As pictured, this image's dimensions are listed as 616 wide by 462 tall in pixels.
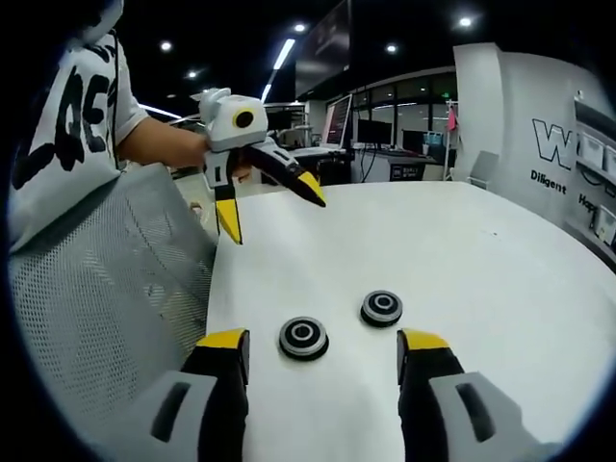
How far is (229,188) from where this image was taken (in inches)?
8.95

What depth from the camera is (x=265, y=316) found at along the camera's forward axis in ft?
0.68

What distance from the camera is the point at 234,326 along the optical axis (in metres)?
0.19

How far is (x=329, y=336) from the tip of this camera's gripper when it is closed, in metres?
0.07

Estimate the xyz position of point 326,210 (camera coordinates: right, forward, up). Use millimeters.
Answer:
(23, 492, 65)

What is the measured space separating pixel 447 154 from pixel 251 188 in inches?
121.62

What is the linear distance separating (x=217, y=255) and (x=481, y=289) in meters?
0.42

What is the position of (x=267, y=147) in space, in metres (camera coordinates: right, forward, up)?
(-0.065, 0.241, 0.116)

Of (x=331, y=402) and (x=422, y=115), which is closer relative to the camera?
(x=331, y=402)

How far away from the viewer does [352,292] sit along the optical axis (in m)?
0.24

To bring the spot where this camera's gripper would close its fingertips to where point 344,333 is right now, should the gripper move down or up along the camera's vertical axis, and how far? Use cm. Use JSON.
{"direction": "down", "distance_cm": 3.4}

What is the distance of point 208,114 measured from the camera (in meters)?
0.19

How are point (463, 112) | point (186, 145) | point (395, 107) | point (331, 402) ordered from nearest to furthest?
point (331, 402), point (186, 145), point (463, 112), point (395, 107)

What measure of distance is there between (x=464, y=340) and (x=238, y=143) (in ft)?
1.14

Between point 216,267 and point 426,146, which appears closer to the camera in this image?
point 216,267

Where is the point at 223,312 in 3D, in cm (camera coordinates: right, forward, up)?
(-10.9, 20.9, -8.8)

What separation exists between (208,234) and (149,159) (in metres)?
0.19

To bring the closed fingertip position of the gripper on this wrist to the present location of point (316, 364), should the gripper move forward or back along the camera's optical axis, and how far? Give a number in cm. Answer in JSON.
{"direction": "forward", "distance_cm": 3.0}

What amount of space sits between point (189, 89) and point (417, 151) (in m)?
4.71

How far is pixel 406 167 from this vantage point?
2.04m

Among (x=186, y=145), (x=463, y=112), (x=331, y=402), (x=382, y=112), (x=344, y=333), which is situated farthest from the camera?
(x=382, y=112)

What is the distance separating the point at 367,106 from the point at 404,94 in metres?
1.17

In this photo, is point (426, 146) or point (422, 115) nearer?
point (426, 146)

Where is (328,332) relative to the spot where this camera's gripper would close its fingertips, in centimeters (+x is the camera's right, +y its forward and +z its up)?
(0.7, 6.3, -3.4)

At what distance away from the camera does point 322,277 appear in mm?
267

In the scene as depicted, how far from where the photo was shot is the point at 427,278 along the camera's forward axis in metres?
0.25

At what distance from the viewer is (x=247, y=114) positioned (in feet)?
0.65
